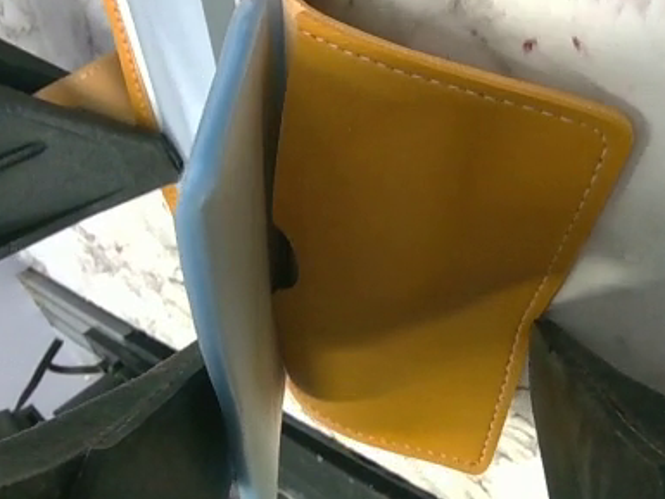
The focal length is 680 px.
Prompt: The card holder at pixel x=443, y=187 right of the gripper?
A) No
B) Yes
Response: B

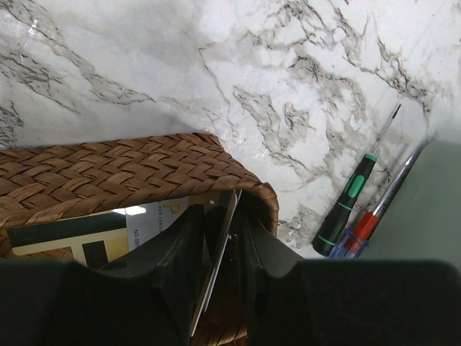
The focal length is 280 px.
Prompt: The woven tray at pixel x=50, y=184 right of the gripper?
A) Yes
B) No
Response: B

